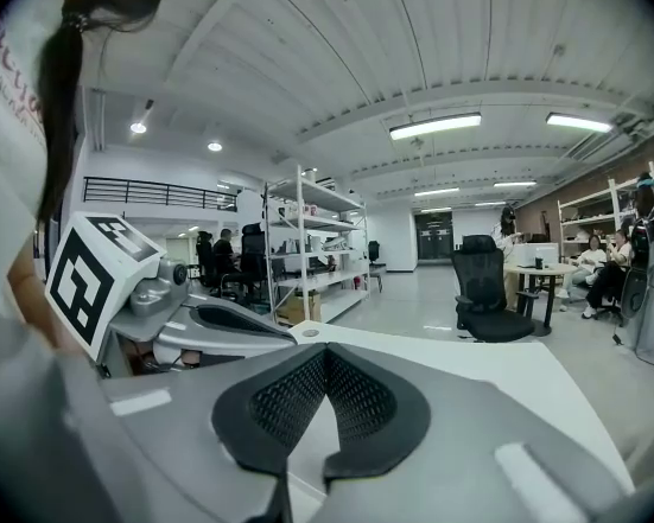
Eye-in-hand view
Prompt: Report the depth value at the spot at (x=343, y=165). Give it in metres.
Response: 2.59m

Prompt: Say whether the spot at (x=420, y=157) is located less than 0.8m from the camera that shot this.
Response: nope

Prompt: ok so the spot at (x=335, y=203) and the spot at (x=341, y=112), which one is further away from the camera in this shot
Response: the spot at (x=335, y=203)

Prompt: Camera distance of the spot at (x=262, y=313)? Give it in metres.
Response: 1.59m

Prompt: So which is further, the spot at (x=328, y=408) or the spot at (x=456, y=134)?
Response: the spot at (x=456, y=134)

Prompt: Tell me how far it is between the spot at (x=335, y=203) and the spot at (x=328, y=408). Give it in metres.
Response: 2.08m

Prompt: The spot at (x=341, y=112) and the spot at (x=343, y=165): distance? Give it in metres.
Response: 1.18m

